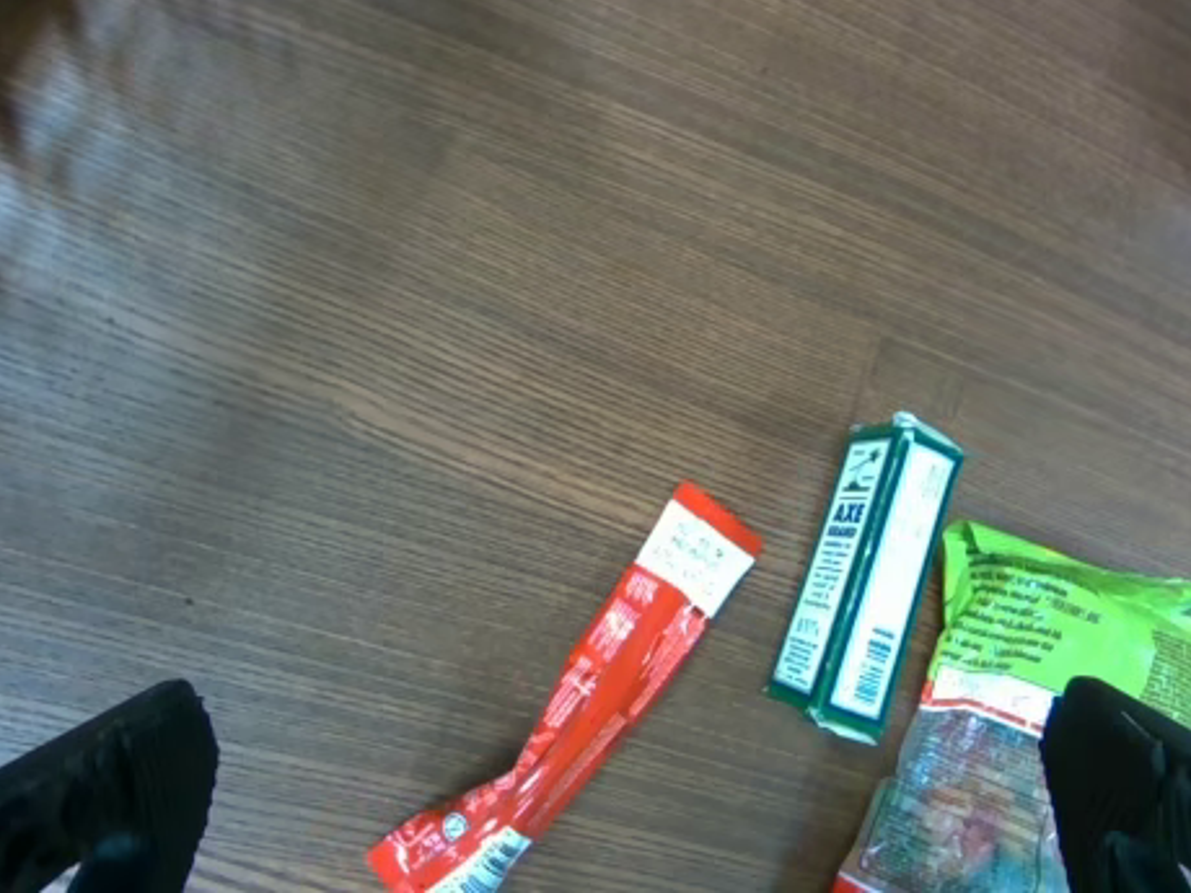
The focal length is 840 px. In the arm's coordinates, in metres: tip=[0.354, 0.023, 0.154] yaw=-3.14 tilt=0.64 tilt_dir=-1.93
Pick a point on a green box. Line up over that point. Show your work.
Green box: at (834, 674)
Where the gripper would land: (486, 611)
Offset right in the picture ≈ 0.100 m
Offset up in the picture ≈ -0.017 m
Picture right, in the arm's axes = (cos(yaw), sin(yaw)) = (cos(-3.14), sin(-3.14)) = (-1.000, -0.002)
Picture up, in the arm's axes = (-sin(yaw), cos(yaw)) = (0.002, -1.000)
Move = offset right × picture right + offset up × picture up = 0.100 × (-1.000, -0.002) + (-0.017) × (0.002, -1.000) = (-0.100, 0.017) m
Goal = tip + move = (0.354, 0.023) + (-0.100, 0.017) = (0.254, 0.040) m
Length of the move = √((-0.100)² + 0.017²) = 0.101 m
Lined up already (within 0.02 m)? 0.101 ≥ 0.02, so no
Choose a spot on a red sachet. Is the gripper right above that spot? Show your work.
Red sachet: at (451, 852)
Where the gripper would land: (486, 611)
Offset right in the picture ≈ -0.008 m
Offset up in the picture ≈ -0.067 m
Picture right, in the arm's axes = (cos(yaw), sin(yaw)) = (cos(-3.14), sin(-3.14)) = (-1.000, -0.002)
Picture up, in the arm's axes = (-sin(yaw), cos(yaw)) = (0.002, -1.000)
Move = offset right × picture right + offset up × picture up = -0.008 × (-1.000, -0.002) + (-0.067) × (0.002, -1.000) = (0.008, 0.067) m
Goal = tip + move = (0.354, 0.023) + (0.008, 0.067) = (0.362, 0.090) m
Length of the move = √(0.008² + 0.067²) = 0.067 m
Lined up (within 0.02 m)? 0.067 ≥ 0.02, so no
